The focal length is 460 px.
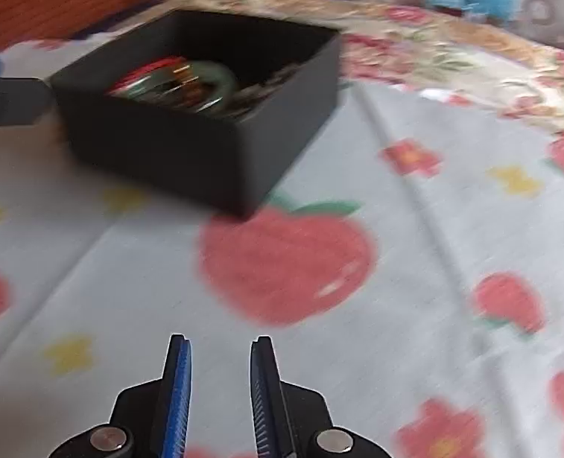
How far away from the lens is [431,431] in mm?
145

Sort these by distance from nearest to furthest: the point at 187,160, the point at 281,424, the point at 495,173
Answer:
the point at 281,424
the point at 187,160
the point at 495,173

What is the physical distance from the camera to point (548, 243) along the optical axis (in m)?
0.21

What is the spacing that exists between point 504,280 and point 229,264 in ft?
0.42

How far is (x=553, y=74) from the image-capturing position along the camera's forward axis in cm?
103.2

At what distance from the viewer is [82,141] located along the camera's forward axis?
0.24 meters

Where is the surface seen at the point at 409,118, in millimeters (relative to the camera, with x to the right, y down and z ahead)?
(86, -73, 293)

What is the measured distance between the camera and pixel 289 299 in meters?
0.19

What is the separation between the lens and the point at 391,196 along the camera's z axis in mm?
234

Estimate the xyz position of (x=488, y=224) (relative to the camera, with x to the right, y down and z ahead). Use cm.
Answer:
(10.7, -0.3, 22.0)

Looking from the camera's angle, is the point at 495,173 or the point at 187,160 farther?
the point at 495,173

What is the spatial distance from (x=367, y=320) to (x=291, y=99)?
0.11 meters

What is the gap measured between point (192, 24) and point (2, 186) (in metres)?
0.17

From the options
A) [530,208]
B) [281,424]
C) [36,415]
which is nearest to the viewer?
[281,424]

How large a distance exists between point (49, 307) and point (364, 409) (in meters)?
0.14

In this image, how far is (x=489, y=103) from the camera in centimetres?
89.2

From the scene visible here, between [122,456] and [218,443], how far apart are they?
7.8cm

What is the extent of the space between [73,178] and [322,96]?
0.15m

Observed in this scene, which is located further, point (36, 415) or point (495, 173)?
point (495, 173)

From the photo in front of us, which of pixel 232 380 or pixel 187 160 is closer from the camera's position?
pixel 232 380

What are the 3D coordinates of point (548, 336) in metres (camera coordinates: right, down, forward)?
(0.118, 0.045, 0.172)

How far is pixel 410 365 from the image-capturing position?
164 mm

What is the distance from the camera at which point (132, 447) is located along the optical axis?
0.240ft
